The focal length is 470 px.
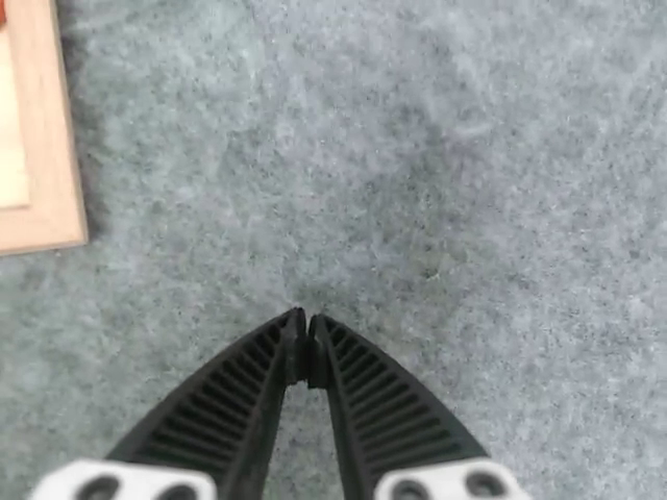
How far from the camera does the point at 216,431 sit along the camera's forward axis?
89mm

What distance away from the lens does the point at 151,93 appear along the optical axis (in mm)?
138

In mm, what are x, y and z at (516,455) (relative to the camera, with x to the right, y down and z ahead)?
(64, 73, 164)

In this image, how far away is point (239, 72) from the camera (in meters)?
0.15

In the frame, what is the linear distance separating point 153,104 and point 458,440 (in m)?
0.12

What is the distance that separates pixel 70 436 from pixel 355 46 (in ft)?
0.47

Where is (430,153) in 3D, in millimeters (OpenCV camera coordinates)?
(35, -32, 165)

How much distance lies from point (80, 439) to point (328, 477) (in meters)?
0.07

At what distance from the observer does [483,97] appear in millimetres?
174

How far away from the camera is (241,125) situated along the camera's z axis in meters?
0.14

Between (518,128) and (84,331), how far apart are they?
160 millimetres

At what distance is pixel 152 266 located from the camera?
0.439ft

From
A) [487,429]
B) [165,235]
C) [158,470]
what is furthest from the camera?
[487,429]

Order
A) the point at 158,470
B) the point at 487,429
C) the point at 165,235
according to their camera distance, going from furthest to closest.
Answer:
the point at 487,429
the point at 165,235
the point at 158,470

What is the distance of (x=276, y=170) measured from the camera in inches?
5.80

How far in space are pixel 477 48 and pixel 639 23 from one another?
87 mm

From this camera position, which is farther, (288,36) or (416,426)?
(288,36)

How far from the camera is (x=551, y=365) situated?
0.566 ft

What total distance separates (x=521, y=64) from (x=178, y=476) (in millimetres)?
178

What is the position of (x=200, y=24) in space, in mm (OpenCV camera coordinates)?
(-39, -67, 145)

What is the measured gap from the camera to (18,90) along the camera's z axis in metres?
0.12

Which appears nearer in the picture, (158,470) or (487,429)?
(158,470)

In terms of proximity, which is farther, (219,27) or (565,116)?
(565,116)
